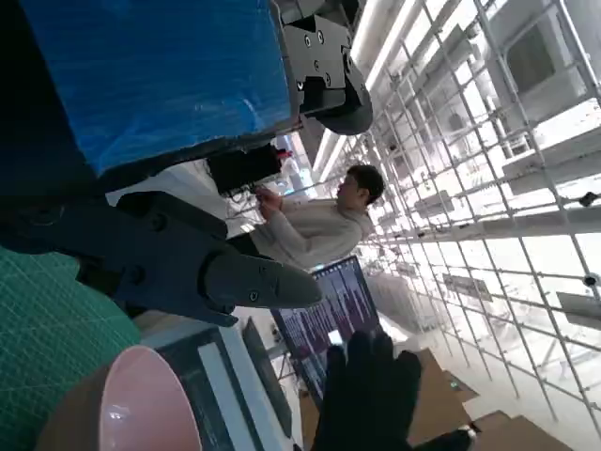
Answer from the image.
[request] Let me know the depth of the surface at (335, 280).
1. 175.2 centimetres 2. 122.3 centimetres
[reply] 2
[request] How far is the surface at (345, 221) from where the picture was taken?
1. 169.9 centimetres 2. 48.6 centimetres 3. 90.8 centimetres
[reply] 1
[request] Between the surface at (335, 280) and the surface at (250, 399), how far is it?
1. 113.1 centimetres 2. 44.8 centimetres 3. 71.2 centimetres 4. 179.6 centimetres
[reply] 2
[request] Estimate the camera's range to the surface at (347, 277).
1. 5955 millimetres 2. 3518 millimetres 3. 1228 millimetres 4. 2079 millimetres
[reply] 3
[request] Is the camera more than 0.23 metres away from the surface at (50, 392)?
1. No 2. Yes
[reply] 2
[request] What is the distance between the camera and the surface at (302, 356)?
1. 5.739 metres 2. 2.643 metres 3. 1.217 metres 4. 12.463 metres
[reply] 3
